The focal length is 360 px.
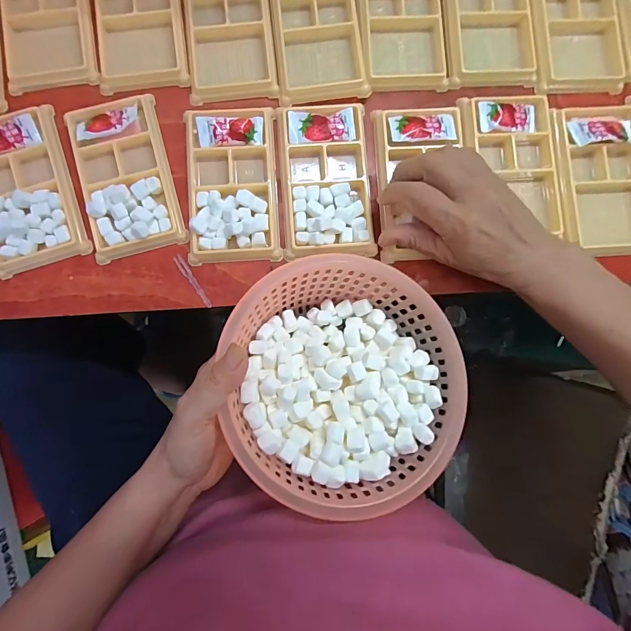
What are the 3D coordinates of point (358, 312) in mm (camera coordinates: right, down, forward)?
(33, -4, 304)

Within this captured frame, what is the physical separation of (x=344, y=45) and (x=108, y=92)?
219 millimetres

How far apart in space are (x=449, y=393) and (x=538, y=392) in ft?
1.391

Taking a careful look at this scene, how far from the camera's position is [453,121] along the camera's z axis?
0.324m

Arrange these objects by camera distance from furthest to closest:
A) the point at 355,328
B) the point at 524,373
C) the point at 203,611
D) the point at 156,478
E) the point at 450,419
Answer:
the point at 524,373
the point at 355,328
the point at 450,419
the point at 156,478
the point at 203,611

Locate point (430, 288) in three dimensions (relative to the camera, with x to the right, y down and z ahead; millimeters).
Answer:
(99, -25, 333)

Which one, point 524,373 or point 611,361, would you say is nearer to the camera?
point 611,361

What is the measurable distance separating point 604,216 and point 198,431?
39.5cm

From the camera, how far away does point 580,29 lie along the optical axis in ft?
1.148

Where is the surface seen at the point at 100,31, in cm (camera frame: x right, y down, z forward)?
(-19.2, -25.2, 28.6)

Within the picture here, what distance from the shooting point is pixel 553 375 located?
586 millimetres

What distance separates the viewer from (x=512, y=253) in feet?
0.895

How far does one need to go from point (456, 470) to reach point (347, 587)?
647 mm

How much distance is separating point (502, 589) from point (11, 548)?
25.79 inches

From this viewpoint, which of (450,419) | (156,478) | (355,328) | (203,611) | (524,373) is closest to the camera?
(203,611)

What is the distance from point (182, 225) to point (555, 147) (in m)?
0.335

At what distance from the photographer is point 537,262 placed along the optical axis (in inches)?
10.80

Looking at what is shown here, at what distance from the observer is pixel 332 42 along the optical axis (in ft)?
1.051

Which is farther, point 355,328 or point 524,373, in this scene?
point 524,373

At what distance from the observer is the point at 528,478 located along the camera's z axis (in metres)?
0.619

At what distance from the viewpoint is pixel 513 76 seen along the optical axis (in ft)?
1.094

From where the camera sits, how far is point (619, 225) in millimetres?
351

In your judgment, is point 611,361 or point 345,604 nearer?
point 345,604
